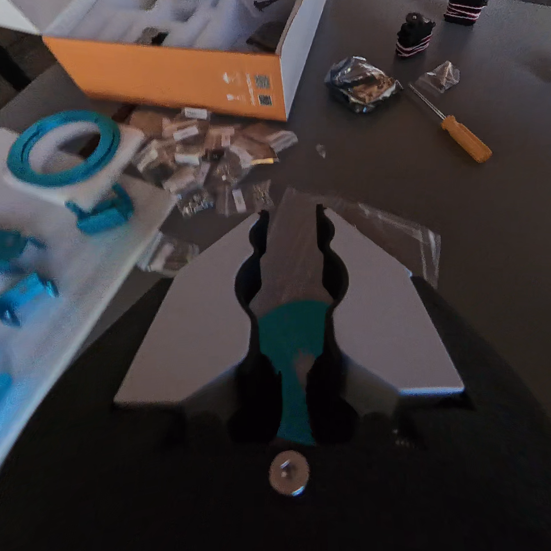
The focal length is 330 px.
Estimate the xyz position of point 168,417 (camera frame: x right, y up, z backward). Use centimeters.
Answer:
(-1.9, -2.6, -6.5)

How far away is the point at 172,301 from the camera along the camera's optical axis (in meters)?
0.089

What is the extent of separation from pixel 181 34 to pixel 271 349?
383 millimetres

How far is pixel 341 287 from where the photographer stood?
0.317ft

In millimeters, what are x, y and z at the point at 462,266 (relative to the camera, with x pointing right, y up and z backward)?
(185, 10, -314)

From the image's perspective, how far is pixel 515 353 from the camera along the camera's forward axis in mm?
283

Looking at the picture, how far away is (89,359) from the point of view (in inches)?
2.99

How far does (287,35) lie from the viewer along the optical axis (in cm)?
33.5

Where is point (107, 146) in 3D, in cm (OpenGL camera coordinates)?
(-19.5, 15.2, -38.6)

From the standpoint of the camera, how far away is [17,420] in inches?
12.11

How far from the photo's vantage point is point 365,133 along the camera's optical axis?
38.3 cm

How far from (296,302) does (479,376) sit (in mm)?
252

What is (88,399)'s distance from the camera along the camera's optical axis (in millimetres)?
69

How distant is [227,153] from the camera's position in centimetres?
37.8

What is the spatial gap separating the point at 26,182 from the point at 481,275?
48.9 centimetres

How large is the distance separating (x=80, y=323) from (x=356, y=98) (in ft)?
1.269

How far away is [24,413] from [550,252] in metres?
0.503

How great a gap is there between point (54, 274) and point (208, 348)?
0.347 m
